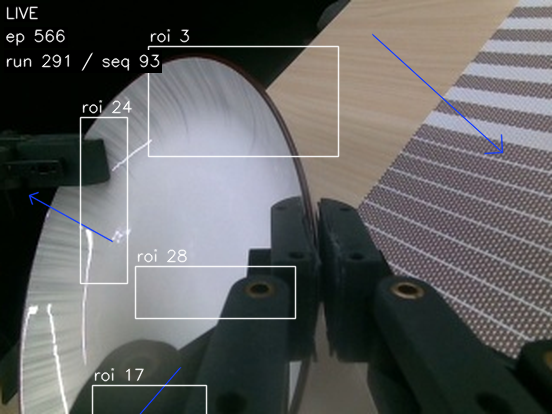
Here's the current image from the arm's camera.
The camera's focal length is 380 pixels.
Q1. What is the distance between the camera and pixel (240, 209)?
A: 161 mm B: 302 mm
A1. A

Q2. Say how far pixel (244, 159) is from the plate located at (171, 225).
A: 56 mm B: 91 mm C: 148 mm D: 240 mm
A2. A

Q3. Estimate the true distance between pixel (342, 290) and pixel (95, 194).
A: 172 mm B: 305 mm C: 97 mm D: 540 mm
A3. A

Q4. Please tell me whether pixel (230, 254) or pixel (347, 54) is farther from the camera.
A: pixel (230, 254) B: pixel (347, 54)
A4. B

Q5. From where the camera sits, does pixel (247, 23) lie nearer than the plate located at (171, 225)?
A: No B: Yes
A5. A

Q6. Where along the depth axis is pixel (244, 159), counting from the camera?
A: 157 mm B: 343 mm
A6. A

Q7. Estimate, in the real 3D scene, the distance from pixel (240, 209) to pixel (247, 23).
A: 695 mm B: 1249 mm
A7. B

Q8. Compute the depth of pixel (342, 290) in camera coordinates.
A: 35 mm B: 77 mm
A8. B

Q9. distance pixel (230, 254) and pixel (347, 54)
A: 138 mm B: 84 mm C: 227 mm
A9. C

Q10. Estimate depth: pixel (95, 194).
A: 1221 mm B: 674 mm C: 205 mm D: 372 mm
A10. C

